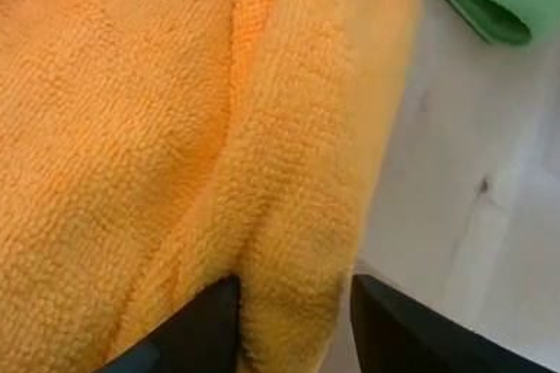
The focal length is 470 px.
Tell me the up/down offset of the bright orange microfiber towel at pixel (x=85, y=123) relative to the end effector's line of sight in the wrist image. -> 3.9 centimetres up.
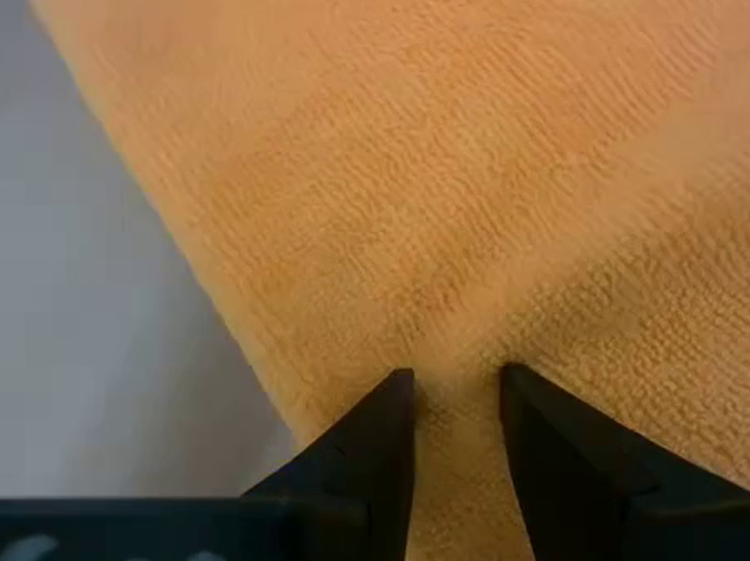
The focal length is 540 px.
Tell me the up/down offset of the orange towel at pixel (x=590, y=184) relative to the end effector's line of sight in the wrist image. -> 4.0 centimetres up.
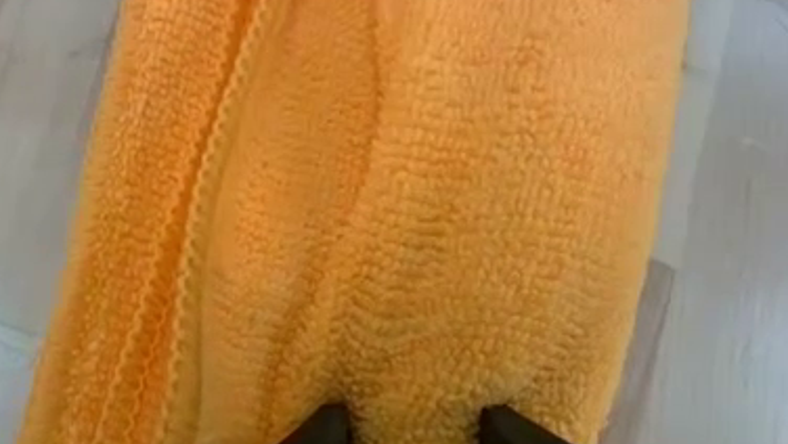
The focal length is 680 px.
Tell me the up/down offset of the bright orange microfiber towel at pixel (x=365, y=220) relative to the end effector's line of sight in the wrist image. -> 3.5 centimetres up.
